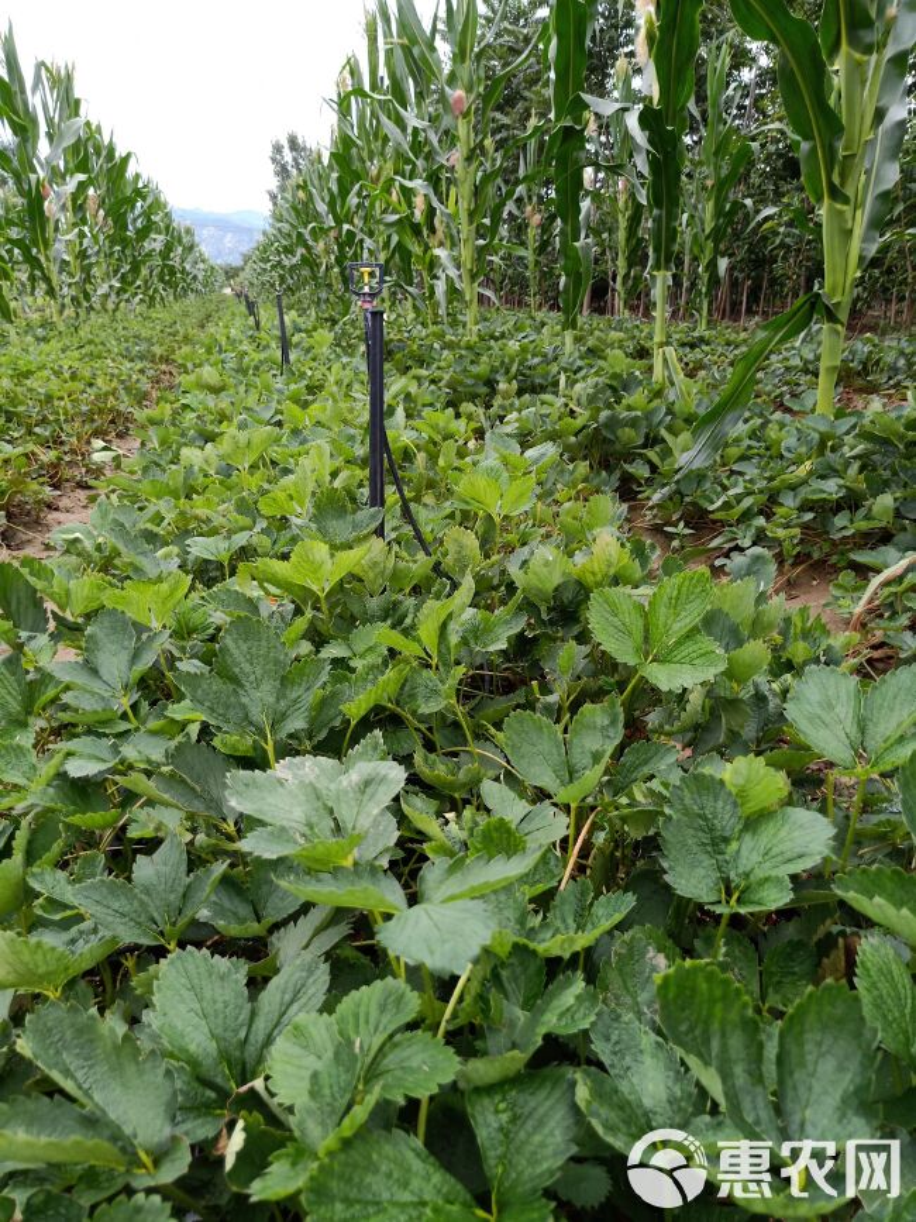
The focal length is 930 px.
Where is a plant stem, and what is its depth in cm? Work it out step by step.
Position in the image: (467, 216)
Endpoints: (467, 109), (469, 334)
Apparent size = √((469 - 467)² + (334 - 109)²) = 225 px
True size ≈ 95.6 cm
Distance = focal length × true size / apparent size = 930 × 95.6 / 225 = 395.1 cm
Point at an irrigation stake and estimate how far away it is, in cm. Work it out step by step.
Position in the image: (378, 433)
Endpoints: (358, 264), (454, 588)
Apparent size = √((454 - 358)² + (588 - 264)²) = 338 px
True size ≈ 44.7 cm
Distance = focal length × true size / apparent size = 930 × 44.7 / 338 = 123.0 cm
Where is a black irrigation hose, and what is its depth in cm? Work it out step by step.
Position in the image: (391, 457)
Endpoints: (365, 310), (453, 589)
Apparent size = √((453 - 365)² + (589 - 310)²) = 293 px
True size ≈ 37.3 cm
Distance = focal length × true size / apparent size = 930 × 37.3 / 293 = 118.4 cm
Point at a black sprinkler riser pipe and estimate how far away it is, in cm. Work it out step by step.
Position in the image: (376, 405)
Endpoints: (374, 306), (379, 537)
Apparent size = √((379 - 374)² + (537 - 306)²) = 231 px
True size ≈ 29.9 cm
Distance = focal length × true size / apparent size = 930 × 29.9 / 231 = 120.4 cm
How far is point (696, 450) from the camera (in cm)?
183.7
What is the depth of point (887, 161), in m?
1.988
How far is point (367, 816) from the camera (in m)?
0.596
